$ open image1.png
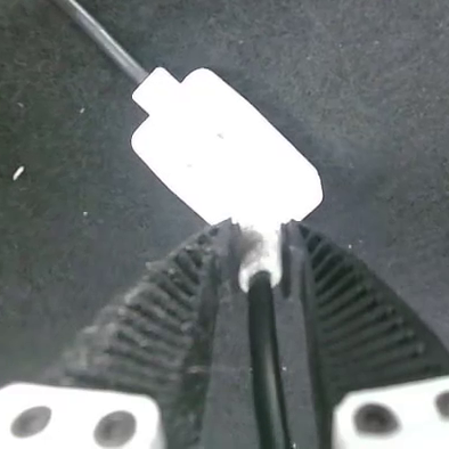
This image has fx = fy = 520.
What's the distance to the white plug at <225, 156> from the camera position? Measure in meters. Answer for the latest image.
0.138 m

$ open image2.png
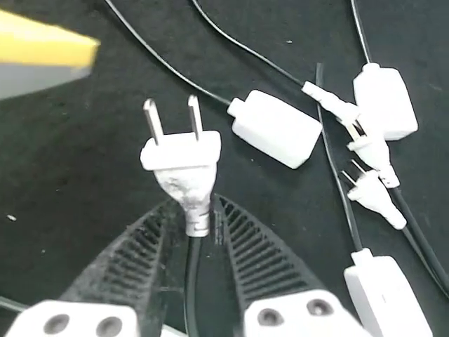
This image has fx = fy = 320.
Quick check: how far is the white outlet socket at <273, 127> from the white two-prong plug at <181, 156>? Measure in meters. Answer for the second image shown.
0.101 m

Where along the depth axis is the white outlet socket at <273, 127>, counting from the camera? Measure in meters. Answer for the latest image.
0.190 m

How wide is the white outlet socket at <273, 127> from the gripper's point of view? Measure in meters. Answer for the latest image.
0.033 m

